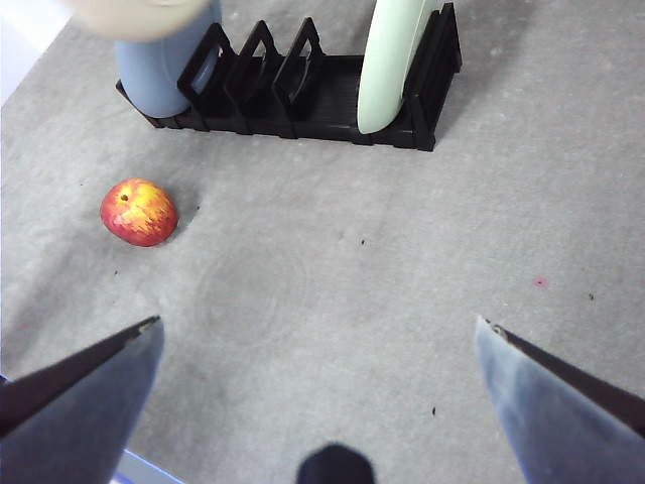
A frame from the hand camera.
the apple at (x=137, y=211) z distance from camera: 48.1 cm.
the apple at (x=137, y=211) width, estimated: 7.8 cm.
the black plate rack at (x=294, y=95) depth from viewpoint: 52.3 cm.
